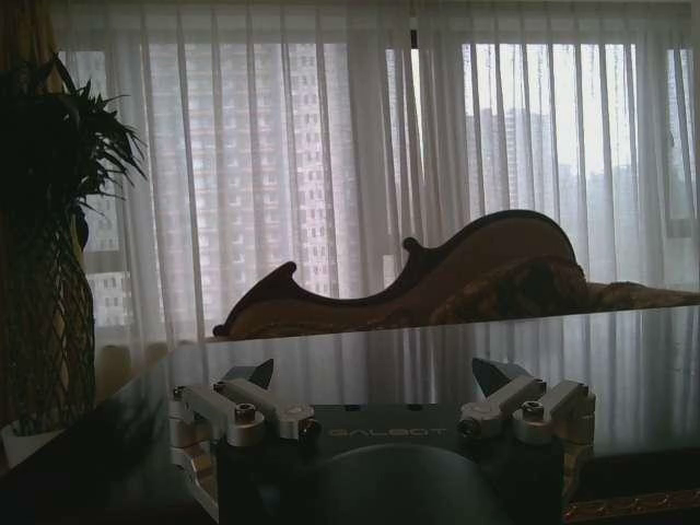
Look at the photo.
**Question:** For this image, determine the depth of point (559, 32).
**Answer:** Looks like 2.63 meters.

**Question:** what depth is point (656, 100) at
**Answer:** Estimated at 2.71 meters.

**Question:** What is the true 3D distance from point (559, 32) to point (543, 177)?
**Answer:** They're about 0.90 meters apart.

